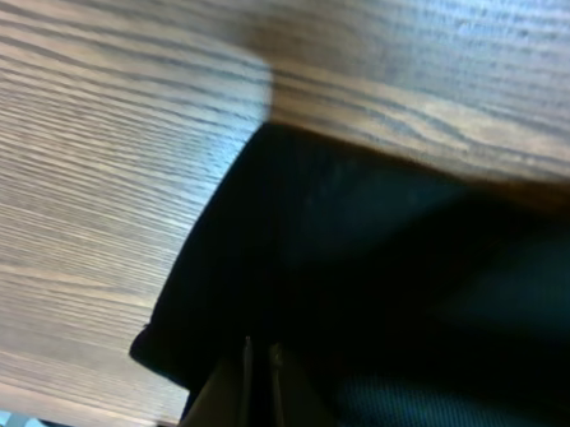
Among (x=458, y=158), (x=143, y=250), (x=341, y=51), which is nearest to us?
(x=341, y=51)

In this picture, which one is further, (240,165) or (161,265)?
(161,265)

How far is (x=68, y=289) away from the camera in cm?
25.5

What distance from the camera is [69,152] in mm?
183

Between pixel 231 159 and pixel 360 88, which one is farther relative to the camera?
pixel 231 159

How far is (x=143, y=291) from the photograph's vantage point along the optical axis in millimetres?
247

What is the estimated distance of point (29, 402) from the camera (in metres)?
0.386

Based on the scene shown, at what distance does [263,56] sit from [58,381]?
0.342 metres

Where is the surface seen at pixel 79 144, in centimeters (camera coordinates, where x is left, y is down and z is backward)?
(9.2, -3.1, -18.0)

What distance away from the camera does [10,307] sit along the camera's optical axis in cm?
27.6

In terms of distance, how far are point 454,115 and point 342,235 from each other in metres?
0.064

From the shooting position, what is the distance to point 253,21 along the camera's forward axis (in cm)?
13.9

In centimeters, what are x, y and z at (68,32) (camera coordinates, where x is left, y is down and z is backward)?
(8.0, -6.7, -14.7)

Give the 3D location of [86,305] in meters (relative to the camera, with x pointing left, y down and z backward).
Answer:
(0.130, 0.060, -0.263)

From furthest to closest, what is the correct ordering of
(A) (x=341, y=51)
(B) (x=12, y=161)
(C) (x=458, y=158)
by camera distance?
(B) (x=12, y=161), (C) (x=458, y=158), (A) (x=341, y=51)

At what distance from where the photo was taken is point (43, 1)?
14.1cm

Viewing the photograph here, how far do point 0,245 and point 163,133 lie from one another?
140 mm

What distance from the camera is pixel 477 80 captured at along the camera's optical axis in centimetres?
14.6

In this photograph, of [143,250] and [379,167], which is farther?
[143,250]

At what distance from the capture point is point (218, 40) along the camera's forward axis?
0.144m

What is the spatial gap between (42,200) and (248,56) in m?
0.134

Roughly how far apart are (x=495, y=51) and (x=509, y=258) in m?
0.085

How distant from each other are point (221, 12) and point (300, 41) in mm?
28
